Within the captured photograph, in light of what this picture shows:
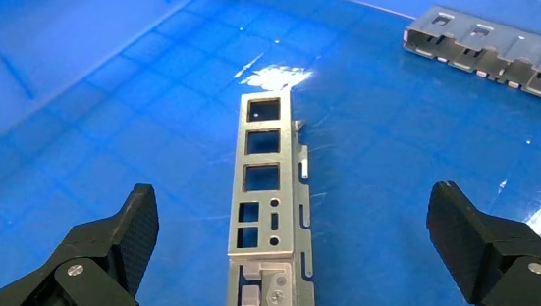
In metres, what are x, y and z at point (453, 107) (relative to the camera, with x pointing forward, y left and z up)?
(0.241, -0.102, 0.025)

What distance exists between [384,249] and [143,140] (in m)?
0.146

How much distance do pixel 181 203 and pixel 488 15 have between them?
0.212 m

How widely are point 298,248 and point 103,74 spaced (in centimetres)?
19.2

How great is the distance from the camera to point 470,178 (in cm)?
21.1

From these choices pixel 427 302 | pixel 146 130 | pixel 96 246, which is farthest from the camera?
pixel 146 130

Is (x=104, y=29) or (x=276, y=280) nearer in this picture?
(x=276, y=280)

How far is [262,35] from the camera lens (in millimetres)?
298

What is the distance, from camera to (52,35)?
26.7 cm

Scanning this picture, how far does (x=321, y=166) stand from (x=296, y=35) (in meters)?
0.112

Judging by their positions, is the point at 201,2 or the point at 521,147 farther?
the point at 201,2

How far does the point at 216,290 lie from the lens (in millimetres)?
188

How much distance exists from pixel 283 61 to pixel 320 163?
86 mm

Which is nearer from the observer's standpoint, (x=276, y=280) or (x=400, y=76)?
(x=276, y=280)

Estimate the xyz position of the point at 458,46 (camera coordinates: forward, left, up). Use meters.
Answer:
(0.253, -0.110, 0.062)

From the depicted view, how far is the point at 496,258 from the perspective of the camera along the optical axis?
0.373 ft

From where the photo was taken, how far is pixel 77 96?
10.95 inches

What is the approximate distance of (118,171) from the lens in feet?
0.774

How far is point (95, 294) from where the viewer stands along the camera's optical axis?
94mm

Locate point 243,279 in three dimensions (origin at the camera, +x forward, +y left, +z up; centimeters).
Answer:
(15.3, 1.0, -4.6)

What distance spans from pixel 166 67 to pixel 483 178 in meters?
0.203

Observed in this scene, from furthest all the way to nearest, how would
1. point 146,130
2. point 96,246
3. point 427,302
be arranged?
point 146,130, point 427,302, point 96,246

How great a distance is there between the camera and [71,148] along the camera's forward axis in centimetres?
25.0
